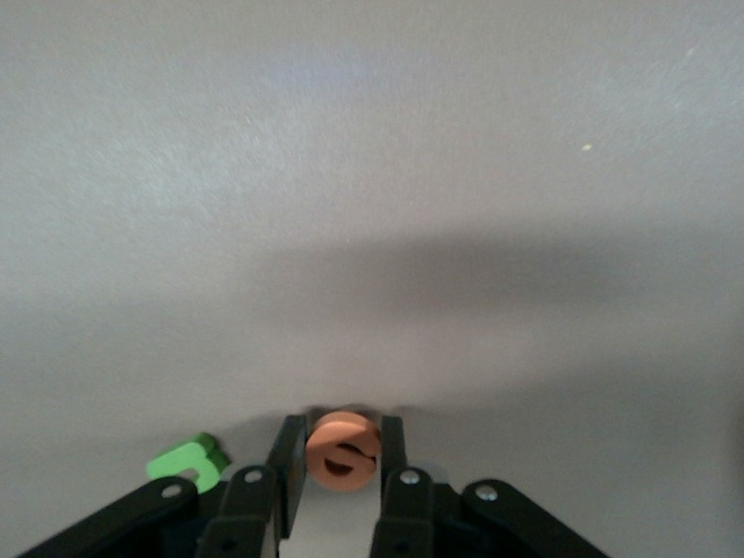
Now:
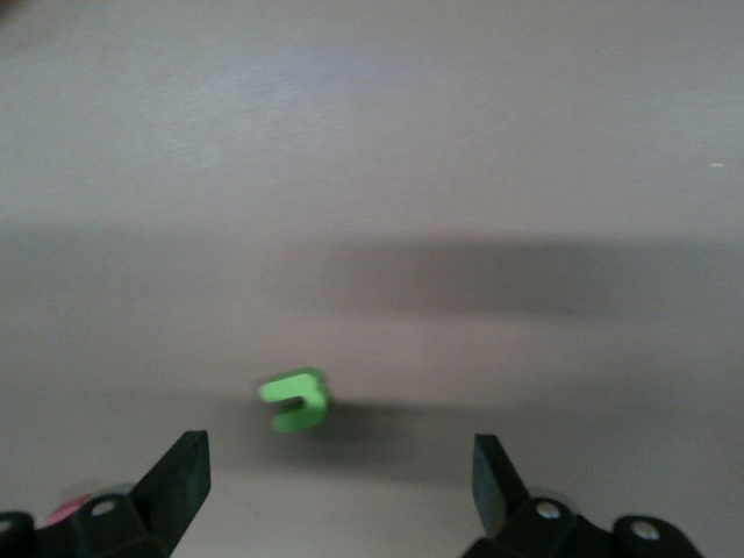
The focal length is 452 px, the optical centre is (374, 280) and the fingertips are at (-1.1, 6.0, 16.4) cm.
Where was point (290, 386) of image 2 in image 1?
[175, 459]
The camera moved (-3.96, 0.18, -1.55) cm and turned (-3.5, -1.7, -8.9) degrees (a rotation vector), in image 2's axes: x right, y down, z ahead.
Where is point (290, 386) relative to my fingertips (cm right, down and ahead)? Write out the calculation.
Match in image 1: (175, 459)
Lens distortion: small
With the camera's turn undone = (175, 459) rotated by (3.5, 1.7, 8.9) degrees = (172, 395)
Parallax in x = 172 − 290 = -118 px
Pixels from centre = 172 − 374 = -202 px
Depth = (focal length × move right − pixels from centre × move ahead) / parallax = (452 × (-3.96) − (-202) × (-1.55)) / (-118) = (-1789.92 − 313.1) / (-118) = -2103.02 / (-118) = 17.8 cm
Right of the camera = (x − centre x) × depth / focal length = (290 − 374) × 17.8 / 452 = -3.3 cm
Down from the camera = (y − centre y) × depth / focal length = (386 − 280) × 17.8 / 452 = 4.2 cm
Offset = (right, down, depth) − fingertips = (-3.3, 4.2, 17.8) − (-1.1, 6.0, 16.4) = (-2.2, -1.8, 1.4) cm
Is that point where the fingertips would close? no
